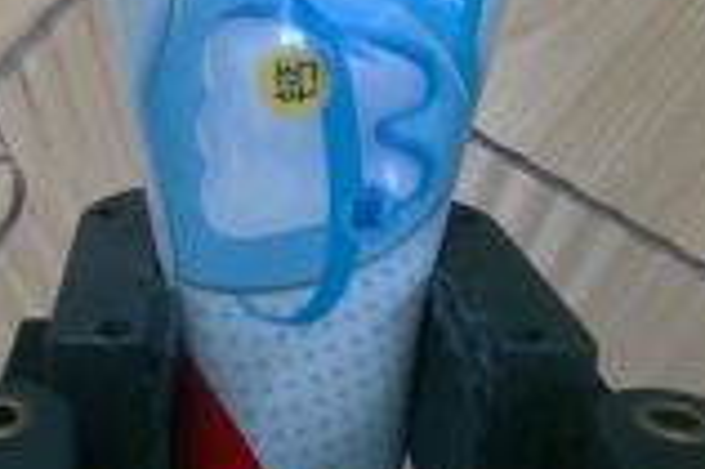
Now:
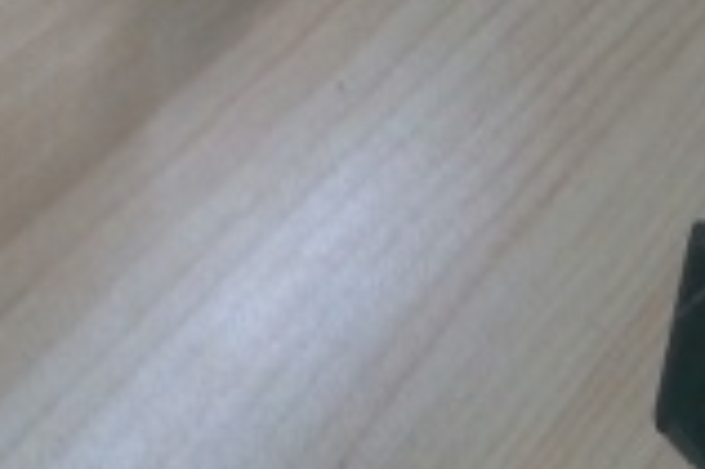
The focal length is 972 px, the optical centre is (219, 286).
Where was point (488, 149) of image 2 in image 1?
out of view
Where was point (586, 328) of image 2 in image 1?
out of view
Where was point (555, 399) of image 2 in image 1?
out of view
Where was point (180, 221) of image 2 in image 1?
out of view
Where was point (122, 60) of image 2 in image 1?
out of view
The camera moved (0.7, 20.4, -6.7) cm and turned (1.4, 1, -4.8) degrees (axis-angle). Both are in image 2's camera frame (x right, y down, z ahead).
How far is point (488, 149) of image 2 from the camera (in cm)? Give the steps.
Same point in image 1: out of view, so can't triangulate
Depth by eye ≈ 20.0 cm
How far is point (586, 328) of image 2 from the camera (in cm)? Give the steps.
Same point in image 1: out of view, so can't triangulate
Depth by eye ≈ 18.1 cm
